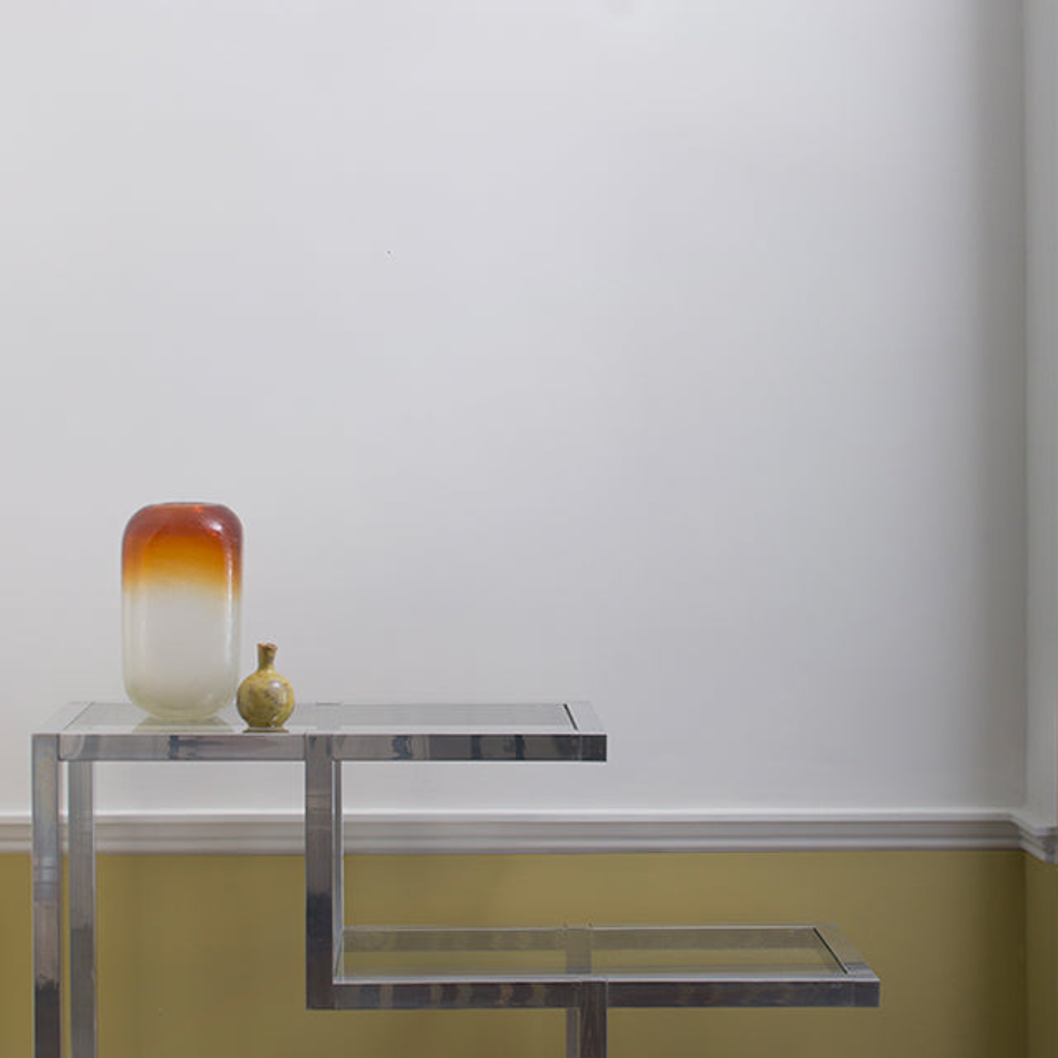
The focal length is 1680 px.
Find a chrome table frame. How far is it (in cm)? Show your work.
Pixel: (324, 875)
Edge pixels: (33, 809), (873, 974)
Apparent span = √((873 − 33)² + (974 − 809)²) = 856 px
True span ≈ 118.0 cm
Distance = focal length × true span / apparent span = 1680 × 118.0 / 856 = 231.6 cm
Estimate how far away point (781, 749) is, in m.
2.684
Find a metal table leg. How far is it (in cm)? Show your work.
Pixel: (321, 870)
Edge pixels: (321, 738), (321, 1009)
Apparent span = 1009 − 738 = 271 px
True span ≈ 36.8 cm
Distance = focal length × true span / apparent span = 1680 × 36.8 / 271 = 228.1 cm
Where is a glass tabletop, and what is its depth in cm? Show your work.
Pixel: (339, 731)
Edge pixels: (42, 731), (602, 731)
Apparent span = 602 − 42 = 560 px
True span ≈ 76.4 cm
Distance = focal length × true span / apparent span = 1680 × 76.4 / 560 = 229.2 cm
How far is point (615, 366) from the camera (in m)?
2.688
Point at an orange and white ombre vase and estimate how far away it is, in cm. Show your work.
Pixel: (182, 609)
Edge pixels: (179, 719), (184, 503)
Apparent span = √((184 − 179)² + (719 − 503)²) = 216 px
True span ≈ 30.1 cm
Distance = focal length × true span / apparent span = 1680 × 30.1 / 216 = 234.1 cm
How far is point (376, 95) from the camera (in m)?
2.678
